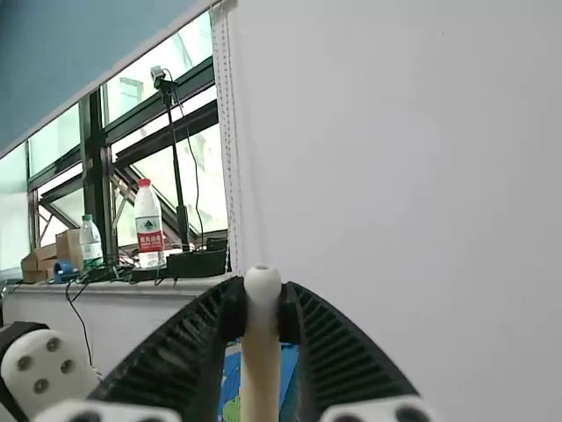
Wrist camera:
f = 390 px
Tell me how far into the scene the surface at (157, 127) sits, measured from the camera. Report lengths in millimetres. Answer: 1176 millimetres
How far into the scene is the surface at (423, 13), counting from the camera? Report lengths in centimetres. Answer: 50.3 centimetres
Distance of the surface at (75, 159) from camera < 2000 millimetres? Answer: yep
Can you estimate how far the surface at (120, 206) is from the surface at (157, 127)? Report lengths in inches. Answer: 14.9 inches
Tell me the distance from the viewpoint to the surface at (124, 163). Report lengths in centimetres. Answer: 133.3 centimetres
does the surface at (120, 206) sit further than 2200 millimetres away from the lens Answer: nope
